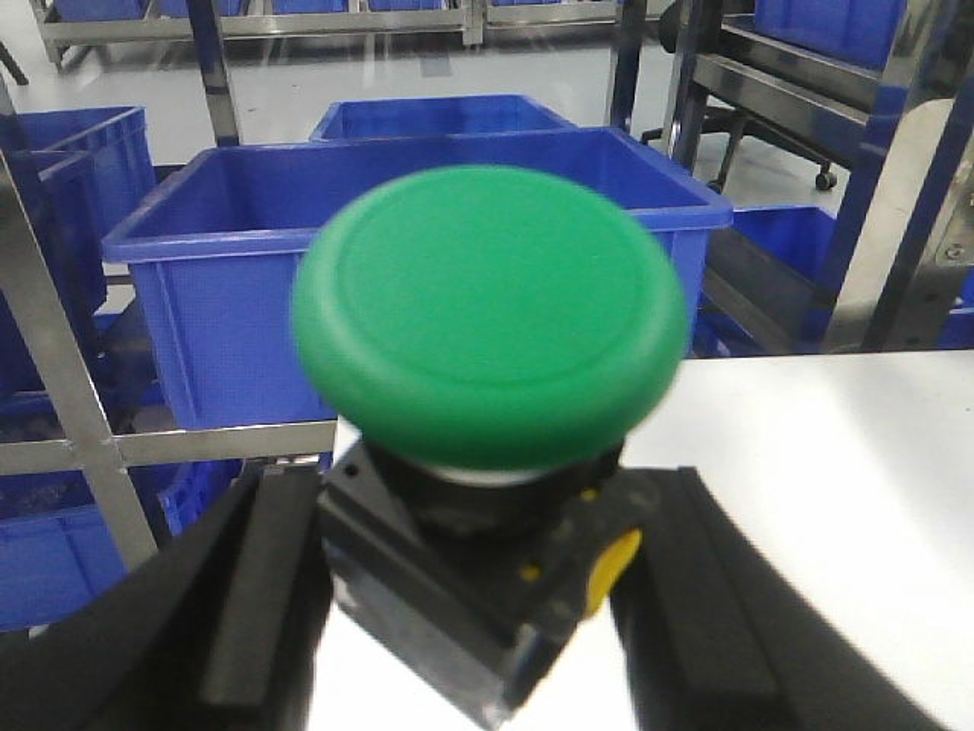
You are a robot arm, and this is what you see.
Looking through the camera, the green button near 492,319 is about 82 mm away.
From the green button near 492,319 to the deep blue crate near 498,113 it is 1210 mm.
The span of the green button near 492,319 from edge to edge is 44 mm.
